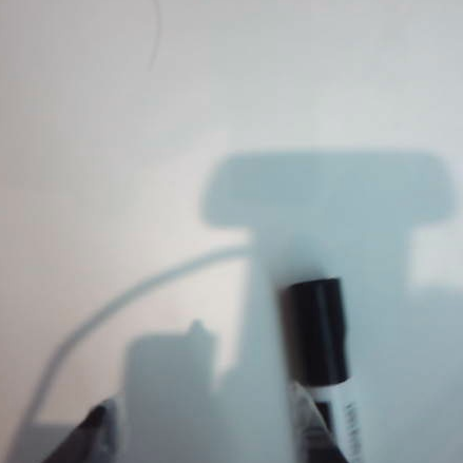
Should you shift left or right to be lined up with the marker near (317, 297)?
Right
Depth to the marker, please. Use cm. Write numbers in words.
Fifteen centimetres
